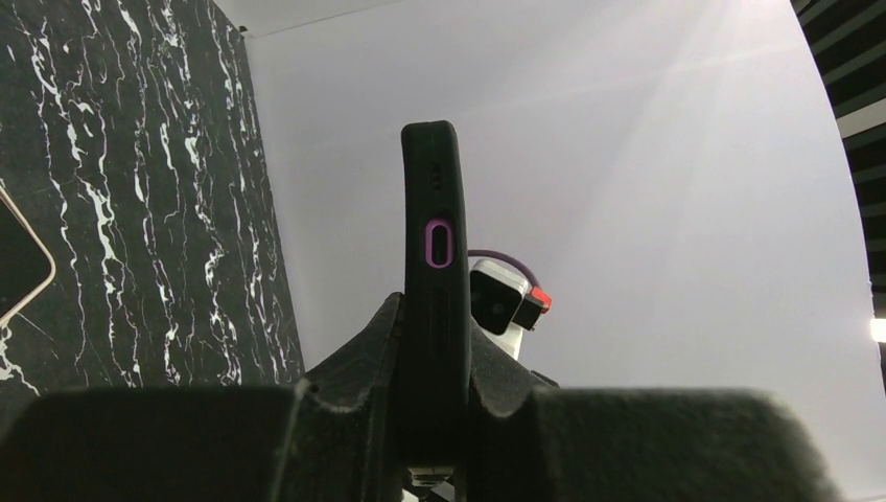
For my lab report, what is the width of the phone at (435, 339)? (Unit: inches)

approx. 0.5 inches

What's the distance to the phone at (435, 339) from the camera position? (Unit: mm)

approx. 90 millimetres

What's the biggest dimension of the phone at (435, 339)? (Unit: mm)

approx. 77 millimetres

